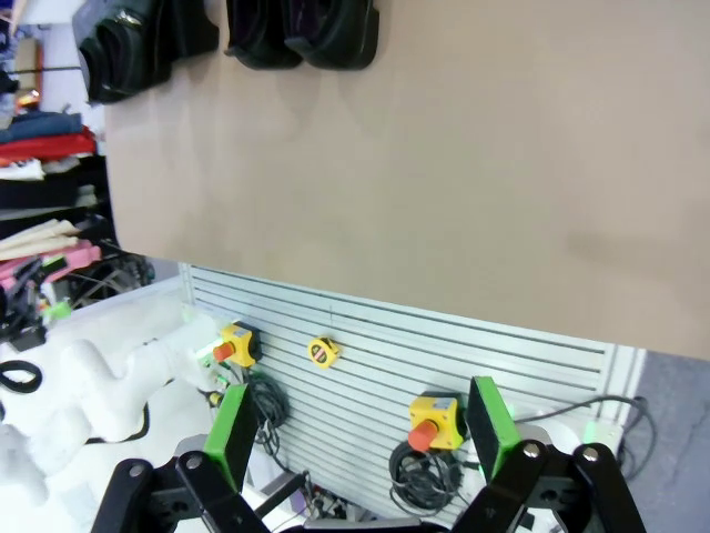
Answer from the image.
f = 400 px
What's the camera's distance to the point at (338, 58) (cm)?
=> 37.2 centimeters.
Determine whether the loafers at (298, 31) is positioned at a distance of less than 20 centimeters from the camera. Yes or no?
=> No.
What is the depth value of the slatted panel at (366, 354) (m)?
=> 0.723 meters.
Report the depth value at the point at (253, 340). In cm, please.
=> 88.5 centimeters.
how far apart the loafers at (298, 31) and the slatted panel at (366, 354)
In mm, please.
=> 547 millimeters.
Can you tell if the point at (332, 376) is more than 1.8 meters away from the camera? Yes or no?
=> No.
